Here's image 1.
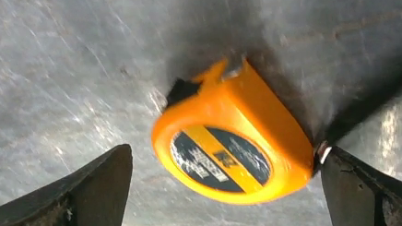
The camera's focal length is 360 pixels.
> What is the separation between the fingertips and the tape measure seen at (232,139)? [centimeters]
2
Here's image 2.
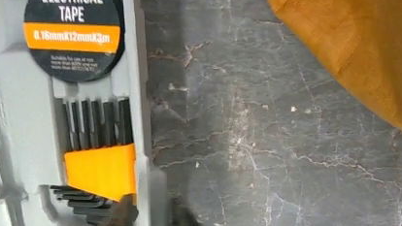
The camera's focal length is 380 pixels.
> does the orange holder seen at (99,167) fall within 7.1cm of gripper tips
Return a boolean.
true
